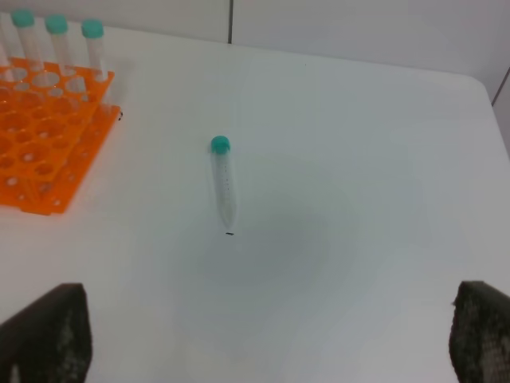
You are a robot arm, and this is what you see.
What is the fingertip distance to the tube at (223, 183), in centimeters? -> about 40.2 centimeters
